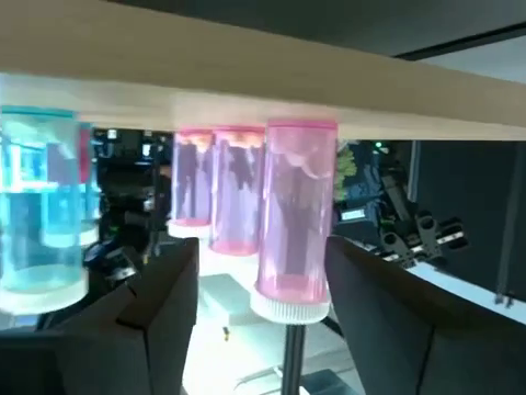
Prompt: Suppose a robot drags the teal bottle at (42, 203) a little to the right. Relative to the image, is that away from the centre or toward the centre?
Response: Toward the centre.

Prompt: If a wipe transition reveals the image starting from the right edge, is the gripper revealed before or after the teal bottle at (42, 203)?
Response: Before.

